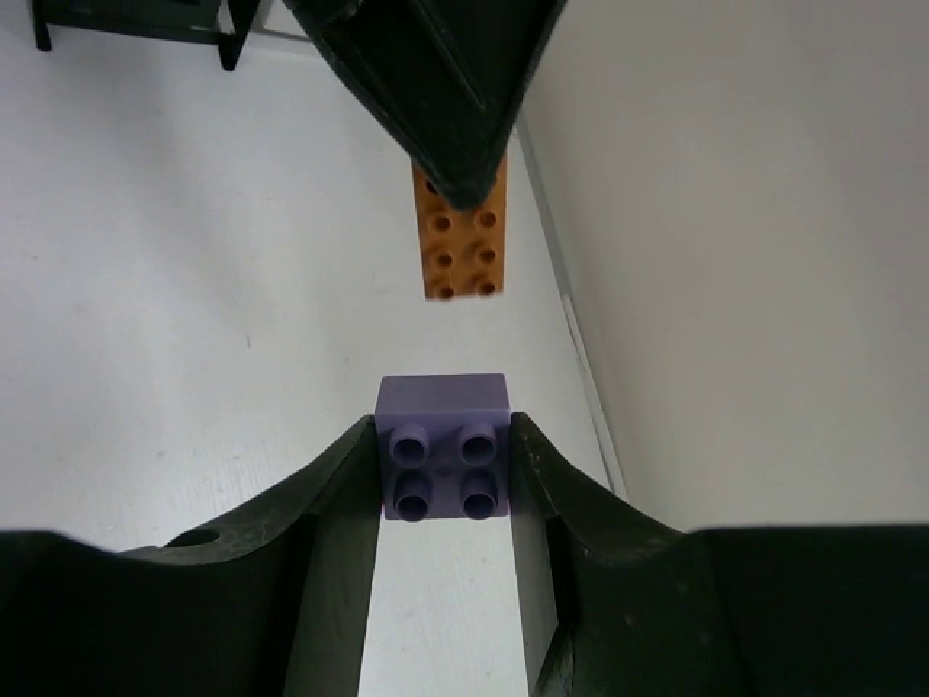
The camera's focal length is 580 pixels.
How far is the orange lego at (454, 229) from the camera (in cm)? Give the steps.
Physical size ≈ 3.2 cm
Opposite edges: (418, 233), (504, 225)
Size in pixels = √((504 - 418)² + (233 - 225)²) = 86 px
Depth = focal length × physical size / size in pixels = 580 × 3.2 / 86 = 21.6 cm
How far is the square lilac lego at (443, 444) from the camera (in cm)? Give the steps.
Physical size ≈ 3.5 cm
Opposite edges: (441, 374), (446, 517)
Size in pixels = √((446 - 441)² + (517 - 374)²) = 143 px
Depth = focal length × physical size / size in pixels = 580 × 3.5 / 143 = 14.2 cm
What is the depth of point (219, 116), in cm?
36.8
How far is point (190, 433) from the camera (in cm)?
32.3
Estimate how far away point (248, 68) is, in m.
0.386
